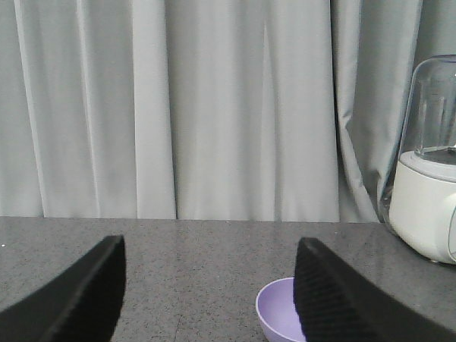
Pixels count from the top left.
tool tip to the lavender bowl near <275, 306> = 45 cm
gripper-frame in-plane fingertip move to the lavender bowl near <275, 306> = right by 9 cm, down by 30 cm
